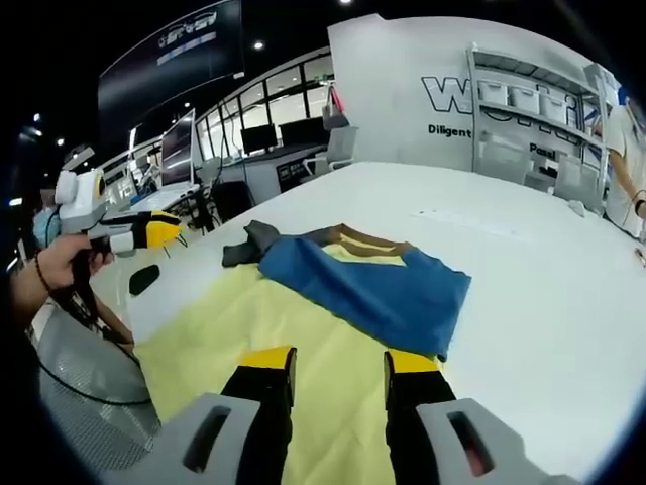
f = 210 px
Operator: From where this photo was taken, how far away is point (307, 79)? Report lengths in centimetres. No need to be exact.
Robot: about 279 centimetres
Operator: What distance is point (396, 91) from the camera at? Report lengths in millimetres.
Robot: about 1927 millimetres
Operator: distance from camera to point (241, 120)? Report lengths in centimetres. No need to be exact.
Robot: about 391 centimetres
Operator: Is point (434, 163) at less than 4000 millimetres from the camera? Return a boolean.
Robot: true
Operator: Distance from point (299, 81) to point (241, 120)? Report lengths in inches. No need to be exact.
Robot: about 73 inches
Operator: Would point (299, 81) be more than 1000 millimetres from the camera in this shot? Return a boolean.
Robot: true
